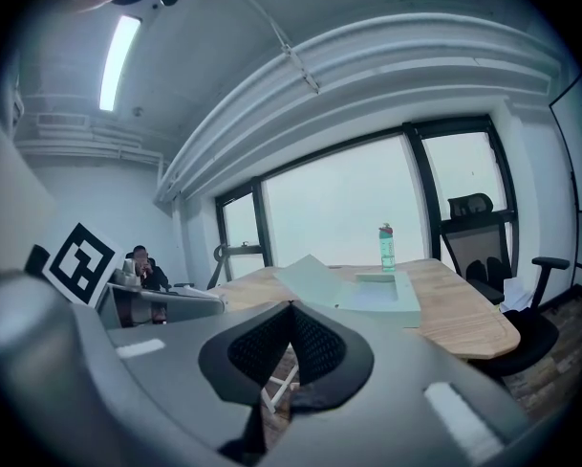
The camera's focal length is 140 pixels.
Measured from the camera, the bottle near (386, 247) is 0.70 metres away.
Between point (286, 158) and the folder near (352, 287), the one more in the foreground is the folder near (352, 287).
By my estimate, point (262, 259) is 1.76 metres from the camera.
Point (164, 258) sits 2.02 metres from the camera.
The camera sees point (327, 132) at a depth of 0.96 metres.
The camera is separated from point (306, 298) by 0.48 metres.
